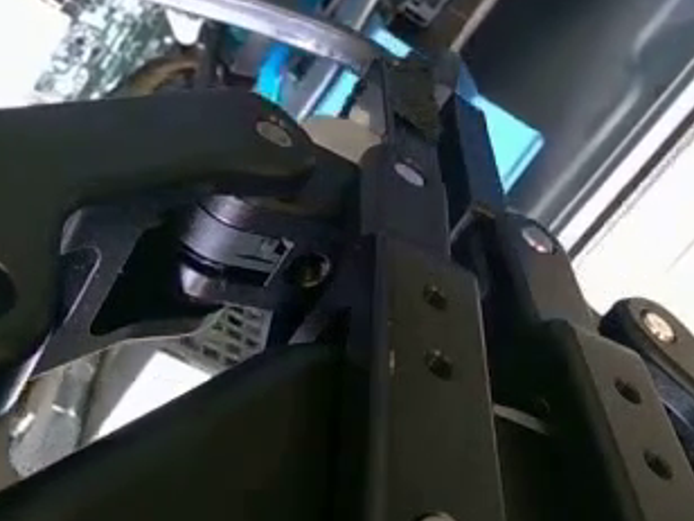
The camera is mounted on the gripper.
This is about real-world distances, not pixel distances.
how far the point at column 282, row 416 from the point at column 440, row 208 0.045 meters
how far the point at column 152, row 7 from the point at column 623, row 508 0.289 meters
how far the point at column 154, row 12 from the point at column 181, row 458 0.282 meters
Does the point at column 282, row 416 lie beyond 0.05 meters of the camera? yes
I'd like the distance from the camera to the point at column 152, row 7. 0.325 meters
Tell me the distance from the viewpoint to the point at column 134, row 34. 0.332 meters
Which one is deeper in the image, the point at column 440, row 208 or the point at column 154, row 12? the point at column 154, row 12
Find the depth of the point at column 181, row 458. 0.073 meters
